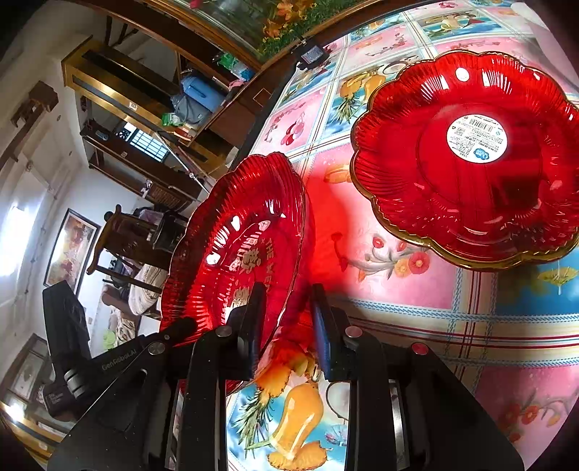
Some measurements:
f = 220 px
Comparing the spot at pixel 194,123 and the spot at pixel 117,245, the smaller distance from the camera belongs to the spot at pixel 117,245.
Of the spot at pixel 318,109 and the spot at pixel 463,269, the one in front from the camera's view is the spot at pixel 463,269.
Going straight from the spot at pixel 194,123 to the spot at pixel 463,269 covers 1.874 m.
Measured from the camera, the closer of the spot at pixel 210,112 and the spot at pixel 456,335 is the spot at pixel 456,335.
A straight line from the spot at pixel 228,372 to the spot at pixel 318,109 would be 0.324 m long.
